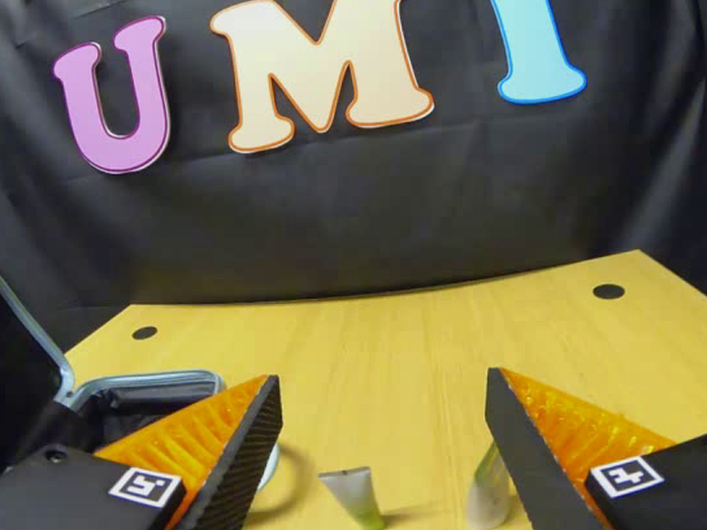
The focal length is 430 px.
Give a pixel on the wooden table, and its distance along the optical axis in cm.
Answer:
(458, 342), 58.1 cm

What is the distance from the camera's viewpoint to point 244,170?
707mm

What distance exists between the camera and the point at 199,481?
0.087m

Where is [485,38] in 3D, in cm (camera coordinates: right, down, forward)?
(22.8, -43.8, 59.6)

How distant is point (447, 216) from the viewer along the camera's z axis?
719 millimetres

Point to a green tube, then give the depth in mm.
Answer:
(356, 498), 273 mm

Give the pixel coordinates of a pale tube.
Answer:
[486, 495]

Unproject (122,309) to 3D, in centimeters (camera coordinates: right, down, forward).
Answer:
(-52.8, 13.6, 85.7)

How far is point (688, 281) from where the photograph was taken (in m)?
0.740

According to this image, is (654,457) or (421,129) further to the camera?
(421,129)

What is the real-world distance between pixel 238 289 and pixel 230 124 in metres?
0.362

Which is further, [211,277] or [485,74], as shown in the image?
[211,277]

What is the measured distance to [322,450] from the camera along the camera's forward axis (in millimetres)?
427

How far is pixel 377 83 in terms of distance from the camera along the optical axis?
63.8 cm

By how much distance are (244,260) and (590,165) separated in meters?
0.684

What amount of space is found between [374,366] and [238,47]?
63.6 cm

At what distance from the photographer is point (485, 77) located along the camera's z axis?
621 millimetres

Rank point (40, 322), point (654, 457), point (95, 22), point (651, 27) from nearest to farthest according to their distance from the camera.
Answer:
point (654, 457) < point (651, 27) < point (95, 22) < point (40, 322)

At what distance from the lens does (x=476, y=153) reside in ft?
2.200

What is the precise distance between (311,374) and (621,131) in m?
0.718
